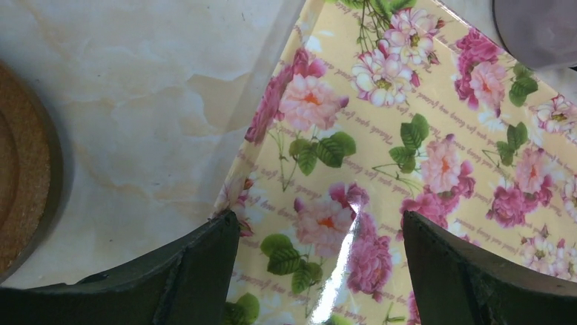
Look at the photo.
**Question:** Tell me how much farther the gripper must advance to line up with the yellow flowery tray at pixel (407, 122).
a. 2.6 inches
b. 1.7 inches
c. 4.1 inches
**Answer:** a

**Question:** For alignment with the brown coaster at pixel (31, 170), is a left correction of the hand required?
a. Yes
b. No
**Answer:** a

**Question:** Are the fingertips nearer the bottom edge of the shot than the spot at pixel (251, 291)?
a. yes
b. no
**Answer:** b

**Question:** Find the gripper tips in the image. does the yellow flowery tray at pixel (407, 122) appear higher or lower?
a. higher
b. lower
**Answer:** a

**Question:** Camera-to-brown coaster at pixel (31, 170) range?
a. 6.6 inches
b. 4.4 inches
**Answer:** b

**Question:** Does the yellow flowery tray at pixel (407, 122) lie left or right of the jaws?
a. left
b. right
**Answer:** b

